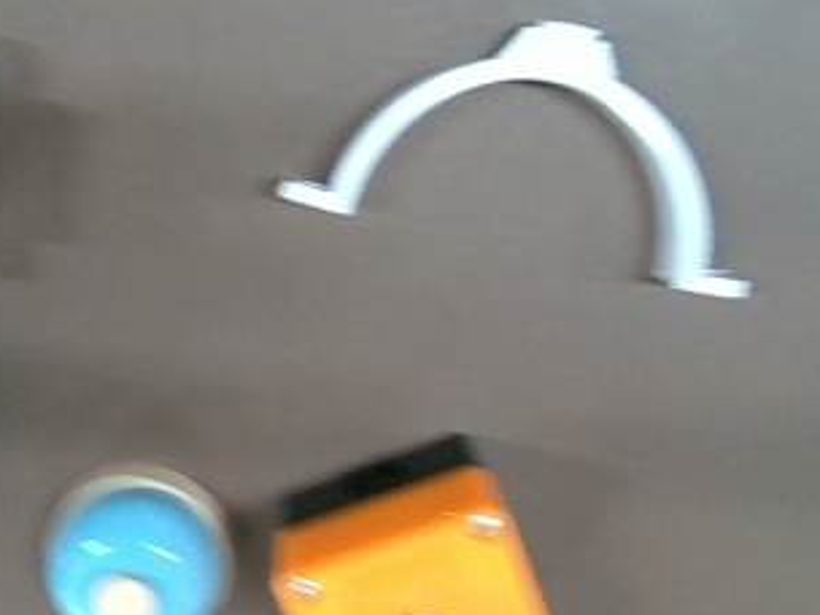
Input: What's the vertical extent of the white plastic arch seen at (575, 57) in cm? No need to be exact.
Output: 2 cm
